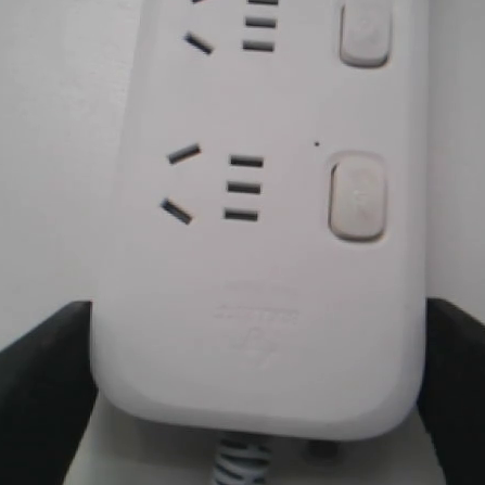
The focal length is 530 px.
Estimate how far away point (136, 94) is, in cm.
12.5
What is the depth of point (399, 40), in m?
0.130
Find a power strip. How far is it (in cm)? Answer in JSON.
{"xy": [260, 301], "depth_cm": 10.9}
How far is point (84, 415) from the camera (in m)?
0.096
